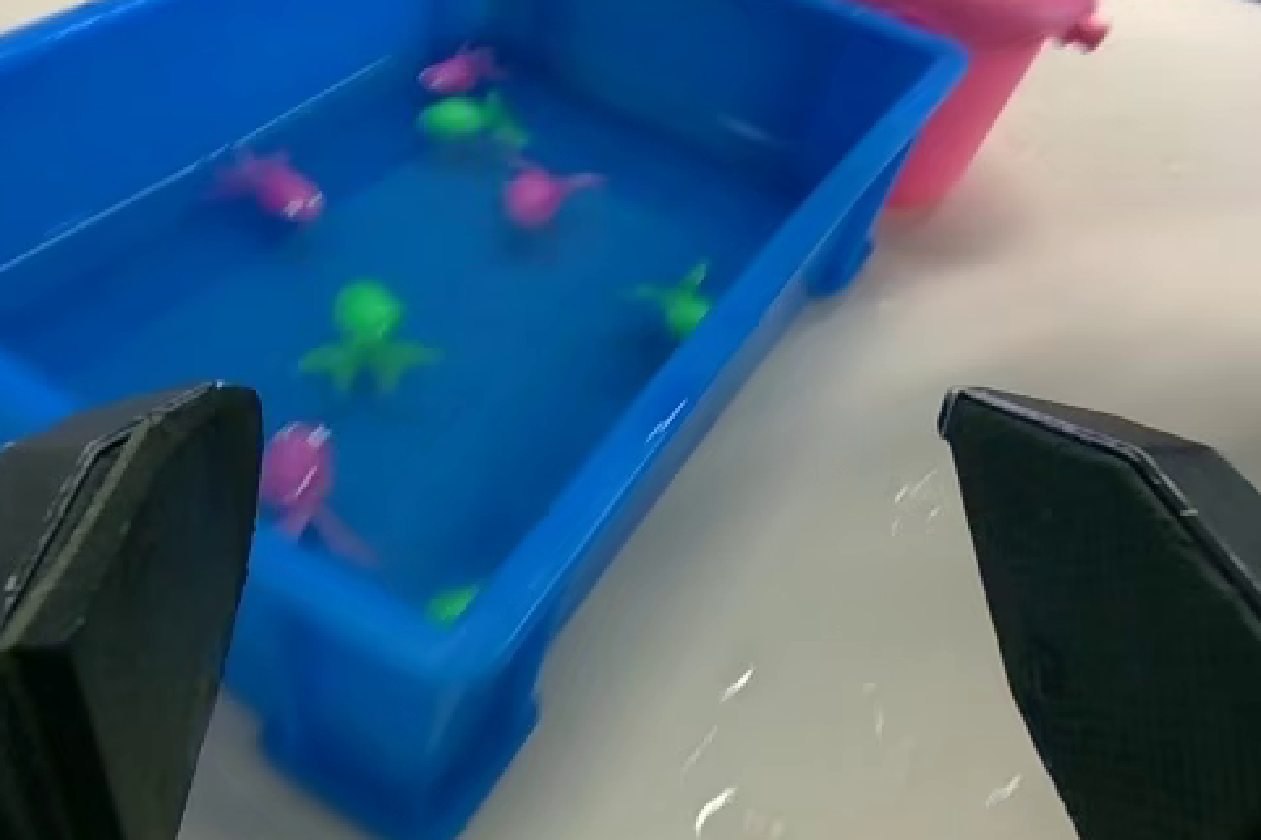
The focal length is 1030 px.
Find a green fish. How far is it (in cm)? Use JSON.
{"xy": [453, 119], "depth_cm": 36.5}
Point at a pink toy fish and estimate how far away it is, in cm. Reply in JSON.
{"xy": [464, 69], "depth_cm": 38.5}
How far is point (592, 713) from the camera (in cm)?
23.6
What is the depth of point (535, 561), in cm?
17.6
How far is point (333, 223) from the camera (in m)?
0.316
